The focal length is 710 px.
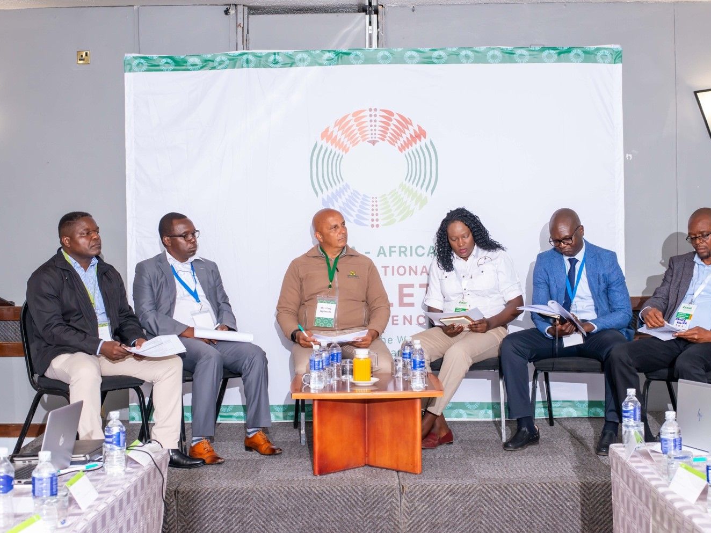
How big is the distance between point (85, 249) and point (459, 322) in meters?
2.06

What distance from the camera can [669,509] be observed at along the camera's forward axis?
184cm

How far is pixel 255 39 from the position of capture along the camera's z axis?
4.84 m

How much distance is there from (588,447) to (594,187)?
1.71 metres

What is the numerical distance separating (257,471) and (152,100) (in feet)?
8.42

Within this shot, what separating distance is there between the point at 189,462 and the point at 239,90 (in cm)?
241

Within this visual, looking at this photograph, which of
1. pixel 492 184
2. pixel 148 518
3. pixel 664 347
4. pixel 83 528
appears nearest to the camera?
pixel 83 528

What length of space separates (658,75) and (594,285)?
1.63m

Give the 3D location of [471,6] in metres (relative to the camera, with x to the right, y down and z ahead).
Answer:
(0.78, -1.76, 4.78)

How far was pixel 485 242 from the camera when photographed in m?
4.41

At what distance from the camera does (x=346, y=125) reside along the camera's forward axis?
4.66 m

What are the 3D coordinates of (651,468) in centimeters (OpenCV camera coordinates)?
(90, 62, 215)

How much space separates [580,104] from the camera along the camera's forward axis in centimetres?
458

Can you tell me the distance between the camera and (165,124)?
15.4 feet

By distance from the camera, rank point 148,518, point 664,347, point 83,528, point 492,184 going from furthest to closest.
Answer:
point 492,184 > point 664,347 > point 148,518 > point 83,528

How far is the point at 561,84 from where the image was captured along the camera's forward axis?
15.0 ft

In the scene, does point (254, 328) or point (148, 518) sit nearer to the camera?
point (148, 518)

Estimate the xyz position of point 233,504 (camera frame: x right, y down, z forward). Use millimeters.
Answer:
(-537, 1051, 3152)

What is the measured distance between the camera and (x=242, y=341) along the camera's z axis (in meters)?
4.03

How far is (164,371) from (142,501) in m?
1.43

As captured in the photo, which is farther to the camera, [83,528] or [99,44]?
[99,44]

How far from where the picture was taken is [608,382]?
3774 mm

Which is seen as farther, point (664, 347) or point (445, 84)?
point (445, 84)
